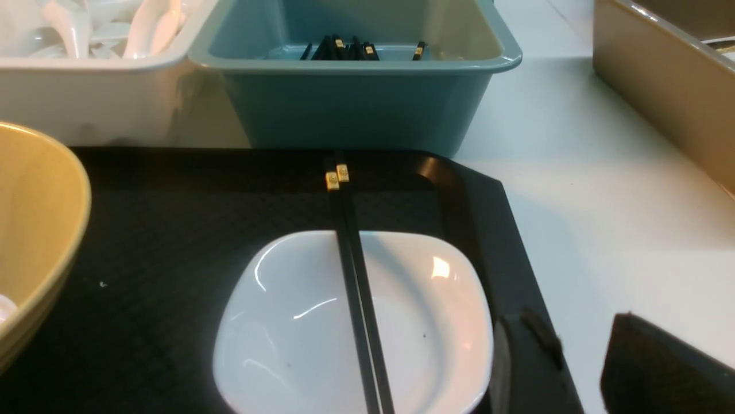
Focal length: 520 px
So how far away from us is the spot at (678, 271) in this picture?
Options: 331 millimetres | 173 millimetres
331 millimetres
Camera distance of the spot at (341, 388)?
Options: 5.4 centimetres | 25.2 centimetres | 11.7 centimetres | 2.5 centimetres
25.2 centimetres
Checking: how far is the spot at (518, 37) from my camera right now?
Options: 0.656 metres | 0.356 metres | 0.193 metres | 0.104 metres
0.656 metres
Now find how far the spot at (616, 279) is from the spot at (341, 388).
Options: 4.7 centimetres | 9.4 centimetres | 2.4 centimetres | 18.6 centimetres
18.6 centimetres
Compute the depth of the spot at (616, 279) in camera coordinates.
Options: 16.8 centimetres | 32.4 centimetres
32.4 centimetres
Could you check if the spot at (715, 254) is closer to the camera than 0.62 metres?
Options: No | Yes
Yes
